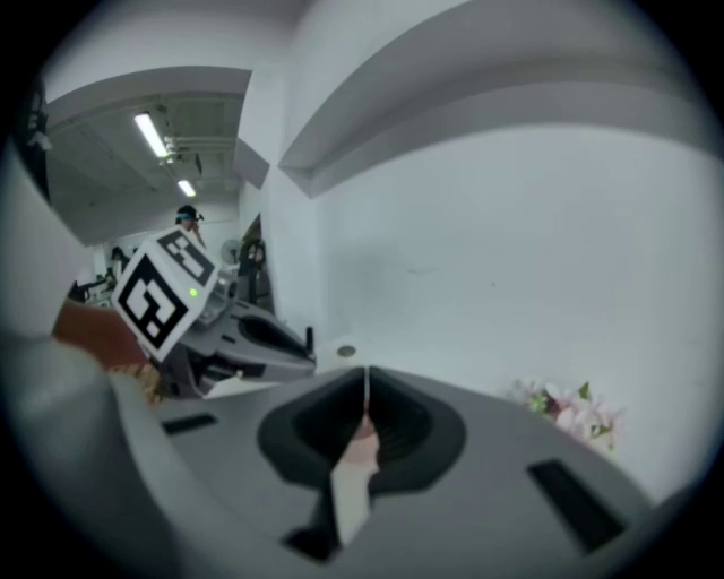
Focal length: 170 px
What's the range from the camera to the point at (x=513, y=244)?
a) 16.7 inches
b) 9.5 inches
b) 9.5 inches

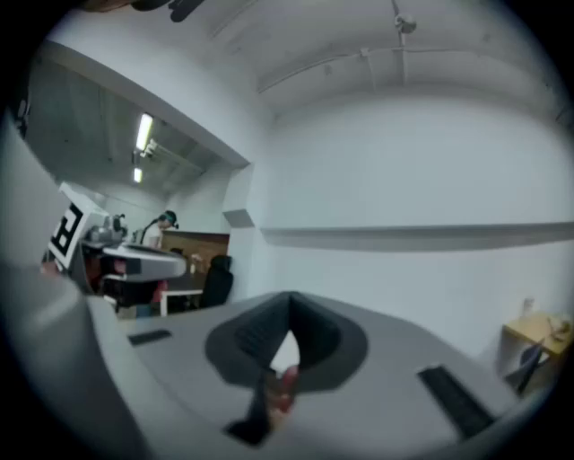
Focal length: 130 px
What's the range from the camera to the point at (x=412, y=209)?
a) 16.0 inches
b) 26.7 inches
b) 26.7 inches

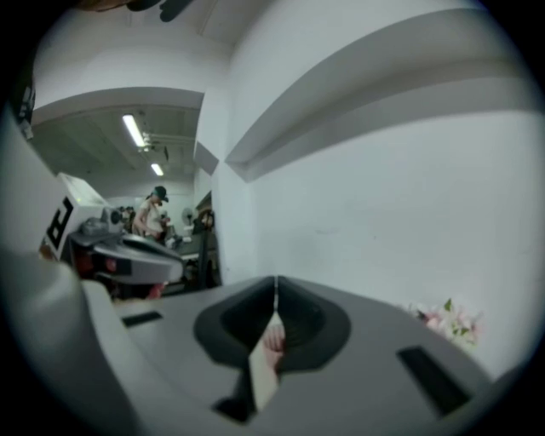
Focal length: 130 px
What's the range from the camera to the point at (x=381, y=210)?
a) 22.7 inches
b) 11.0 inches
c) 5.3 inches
b) 11.0 inches

